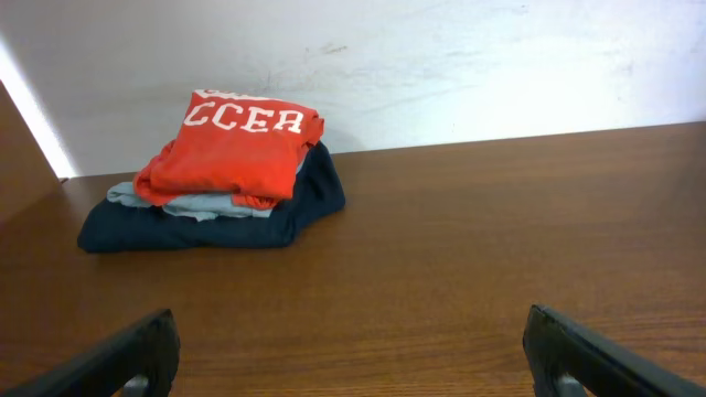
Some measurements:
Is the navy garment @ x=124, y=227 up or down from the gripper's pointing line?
down
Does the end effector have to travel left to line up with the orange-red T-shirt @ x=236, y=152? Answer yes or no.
yes
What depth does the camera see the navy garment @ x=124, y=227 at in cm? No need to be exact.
41
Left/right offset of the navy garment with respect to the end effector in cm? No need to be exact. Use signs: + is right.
-27
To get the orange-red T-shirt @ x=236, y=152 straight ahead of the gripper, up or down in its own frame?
down
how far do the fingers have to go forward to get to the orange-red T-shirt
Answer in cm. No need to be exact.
31
